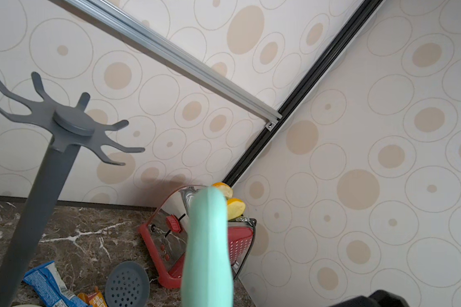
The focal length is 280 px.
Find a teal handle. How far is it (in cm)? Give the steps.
Location: (207, 282)
Edges: (181, 305), (232, 305)
Size in the image = 232 - 181 = 51 px
Physical size ≈ 1.3 cm
Distance from the camera = focal length × physical size / size in the image = 280 × 1.3 / 51 = 7.1 cm
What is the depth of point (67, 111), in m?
0.19
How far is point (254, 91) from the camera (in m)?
0.81
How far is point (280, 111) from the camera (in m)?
0.92
